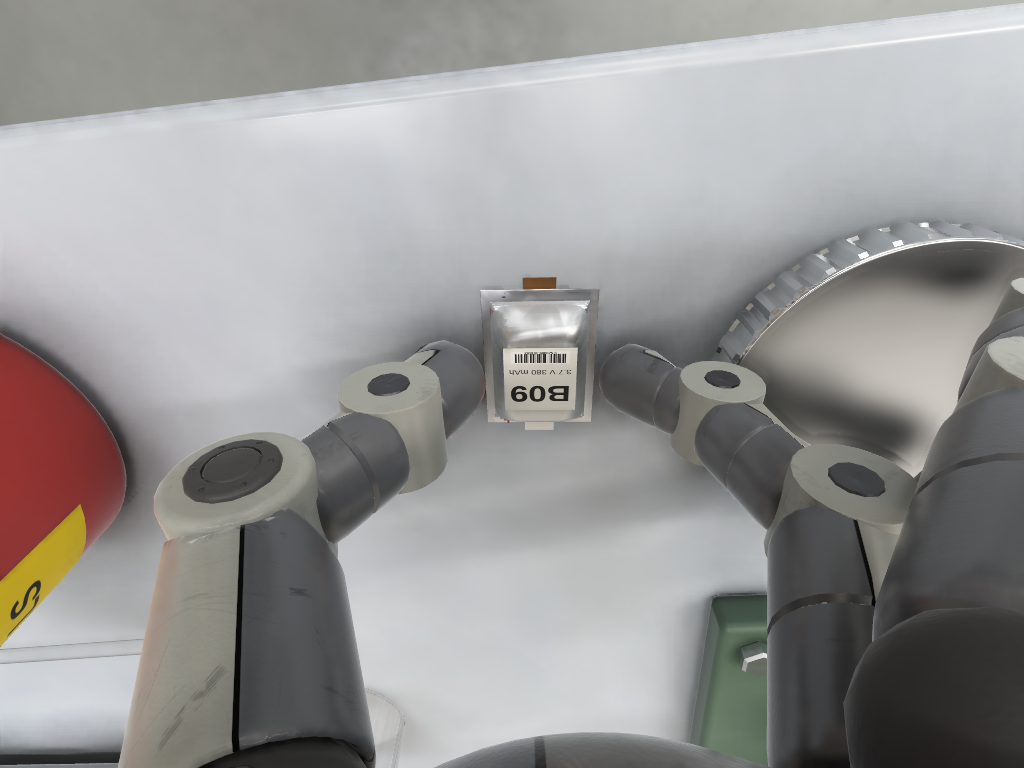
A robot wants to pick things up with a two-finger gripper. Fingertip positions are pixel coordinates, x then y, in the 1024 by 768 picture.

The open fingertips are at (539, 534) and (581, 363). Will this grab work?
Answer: No

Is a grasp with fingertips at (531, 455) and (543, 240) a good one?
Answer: Yes

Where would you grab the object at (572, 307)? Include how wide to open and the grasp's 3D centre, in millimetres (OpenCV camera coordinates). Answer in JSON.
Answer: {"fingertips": [[457, 361], [619, 361]], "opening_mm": 52, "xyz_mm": [8, -7, 165]}

